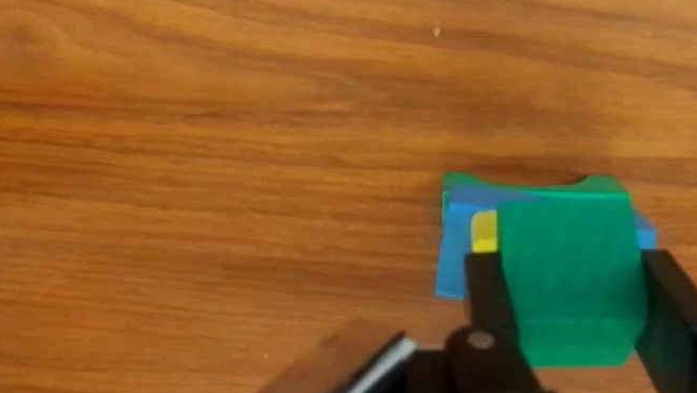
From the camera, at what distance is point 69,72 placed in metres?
0.282

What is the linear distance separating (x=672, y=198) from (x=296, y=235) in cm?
13.2

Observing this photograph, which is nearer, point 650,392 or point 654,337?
point 654,337

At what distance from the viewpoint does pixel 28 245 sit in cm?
30.1

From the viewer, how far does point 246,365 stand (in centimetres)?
29.8

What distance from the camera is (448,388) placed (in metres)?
0.119

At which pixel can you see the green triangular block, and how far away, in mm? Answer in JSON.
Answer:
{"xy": [572, 276], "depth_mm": 155}

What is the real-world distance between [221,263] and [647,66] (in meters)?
0.164

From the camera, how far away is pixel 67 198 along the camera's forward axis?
0.962 ft

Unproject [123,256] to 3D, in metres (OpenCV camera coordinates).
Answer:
(-0.081, 0.022, 0.295)

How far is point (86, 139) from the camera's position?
0.941ft

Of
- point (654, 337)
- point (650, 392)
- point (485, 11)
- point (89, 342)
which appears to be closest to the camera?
point (654, 337)

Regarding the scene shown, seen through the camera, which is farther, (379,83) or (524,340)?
(379,83)

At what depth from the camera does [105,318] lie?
30.3 cm

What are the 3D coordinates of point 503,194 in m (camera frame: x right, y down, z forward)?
(0.044, 0.000, 0.219)

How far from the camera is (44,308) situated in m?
0.306
